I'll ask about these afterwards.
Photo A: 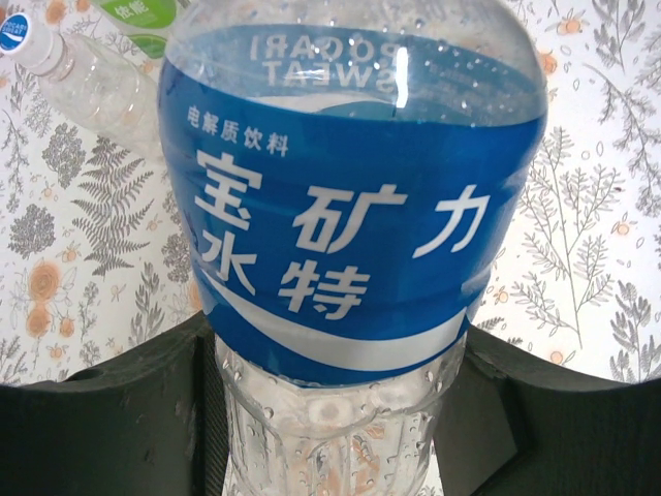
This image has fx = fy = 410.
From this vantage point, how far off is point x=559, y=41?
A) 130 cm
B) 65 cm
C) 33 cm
C

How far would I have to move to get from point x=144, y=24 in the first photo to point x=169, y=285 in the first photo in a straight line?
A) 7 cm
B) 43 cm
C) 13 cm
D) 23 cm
D

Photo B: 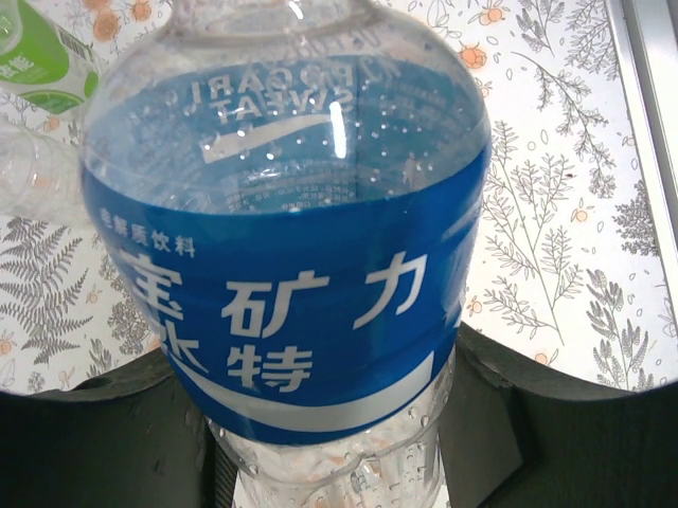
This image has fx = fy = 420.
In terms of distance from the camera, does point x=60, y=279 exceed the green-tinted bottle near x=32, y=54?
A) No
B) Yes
B

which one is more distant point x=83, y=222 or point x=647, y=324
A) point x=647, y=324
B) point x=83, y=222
B

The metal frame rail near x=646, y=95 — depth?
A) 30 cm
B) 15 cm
A

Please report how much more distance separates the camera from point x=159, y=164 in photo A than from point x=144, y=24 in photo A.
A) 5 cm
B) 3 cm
A

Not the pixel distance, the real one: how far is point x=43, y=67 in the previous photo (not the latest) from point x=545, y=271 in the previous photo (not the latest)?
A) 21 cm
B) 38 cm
B

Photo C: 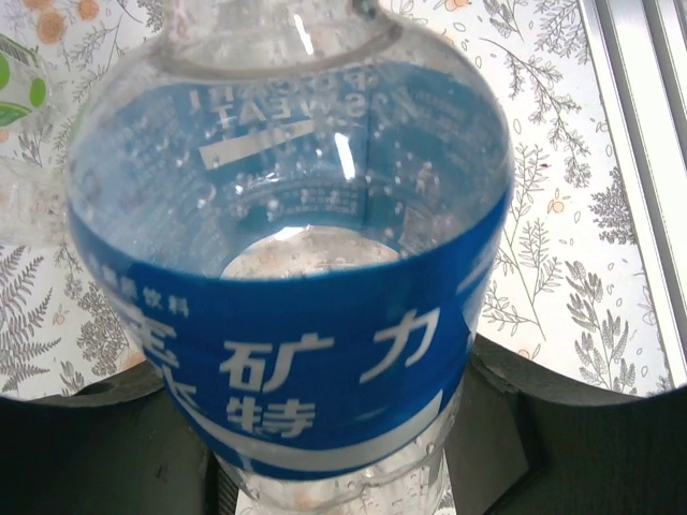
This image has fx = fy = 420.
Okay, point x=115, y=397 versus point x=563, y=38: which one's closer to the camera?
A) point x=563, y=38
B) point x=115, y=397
B

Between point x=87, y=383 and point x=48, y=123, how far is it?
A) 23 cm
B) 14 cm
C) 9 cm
A

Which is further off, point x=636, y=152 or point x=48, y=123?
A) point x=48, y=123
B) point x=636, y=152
A

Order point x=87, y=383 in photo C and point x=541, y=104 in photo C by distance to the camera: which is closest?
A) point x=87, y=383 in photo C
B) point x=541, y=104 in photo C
B

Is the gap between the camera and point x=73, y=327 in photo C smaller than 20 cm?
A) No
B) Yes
A

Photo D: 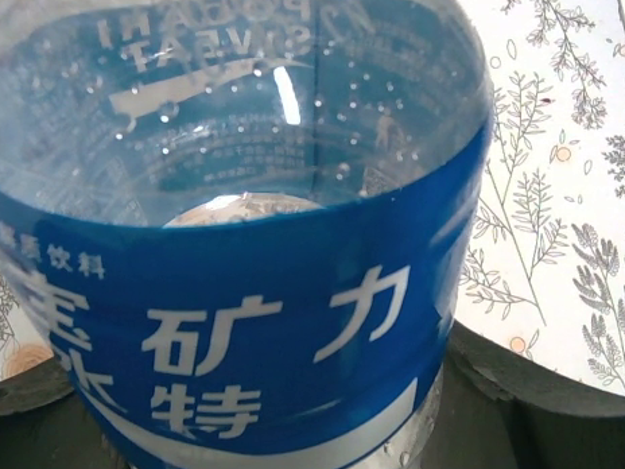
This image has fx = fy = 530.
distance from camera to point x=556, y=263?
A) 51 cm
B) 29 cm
B

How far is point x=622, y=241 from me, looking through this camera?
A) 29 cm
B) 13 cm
A

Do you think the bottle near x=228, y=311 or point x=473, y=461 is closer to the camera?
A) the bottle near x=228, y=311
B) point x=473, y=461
A

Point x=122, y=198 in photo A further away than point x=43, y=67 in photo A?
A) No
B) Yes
B

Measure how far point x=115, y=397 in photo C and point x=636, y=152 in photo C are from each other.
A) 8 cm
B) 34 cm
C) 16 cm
B

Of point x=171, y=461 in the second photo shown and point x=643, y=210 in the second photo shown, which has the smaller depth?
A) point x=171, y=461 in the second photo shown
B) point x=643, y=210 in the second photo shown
A

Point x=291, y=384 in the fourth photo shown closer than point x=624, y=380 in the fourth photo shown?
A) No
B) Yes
B

